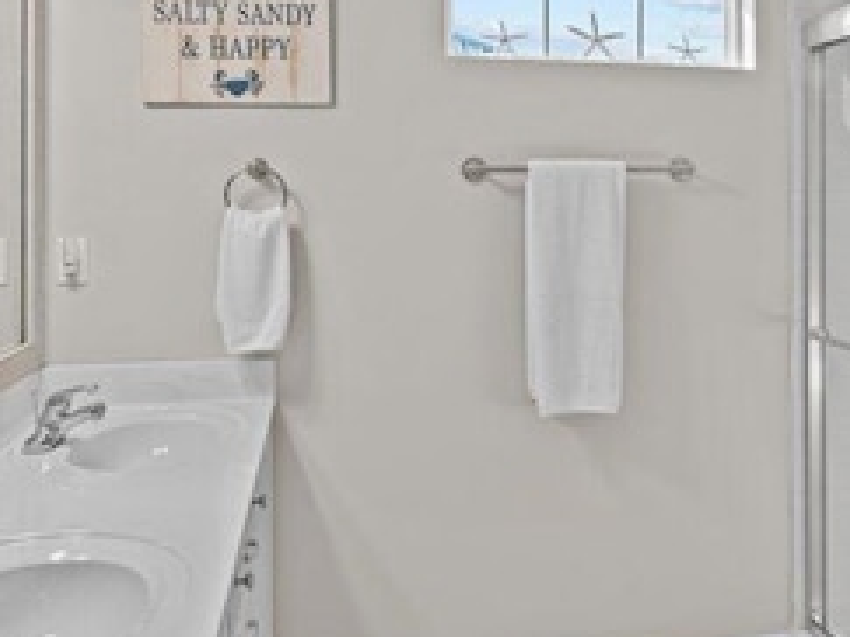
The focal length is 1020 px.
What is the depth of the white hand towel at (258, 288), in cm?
232.2
